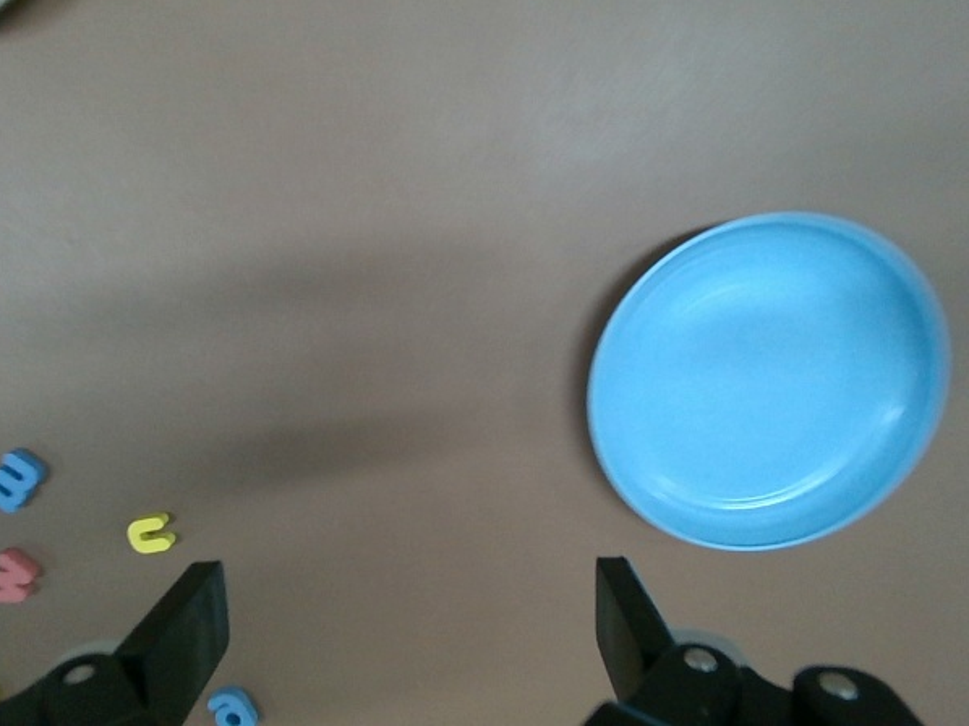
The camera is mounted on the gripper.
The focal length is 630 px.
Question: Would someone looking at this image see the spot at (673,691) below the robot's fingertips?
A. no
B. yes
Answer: B. yes

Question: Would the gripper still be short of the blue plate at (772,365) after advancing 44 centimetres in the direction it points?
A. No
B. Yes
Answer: A. No

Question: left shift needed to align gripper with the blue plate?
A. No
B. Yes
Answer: A. No

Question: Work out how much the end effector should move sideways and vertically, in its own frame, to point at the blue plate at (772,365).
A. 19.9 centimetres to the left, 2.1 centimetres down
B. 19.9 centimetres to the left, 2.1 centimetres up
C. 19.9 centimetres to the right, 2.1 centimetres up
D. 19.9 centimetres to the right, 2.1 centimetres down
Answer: C. 19.9 centimetres to the right, 2.1 centimetres up

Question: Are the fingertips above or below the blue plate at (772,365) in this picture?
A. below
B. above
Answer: A. below

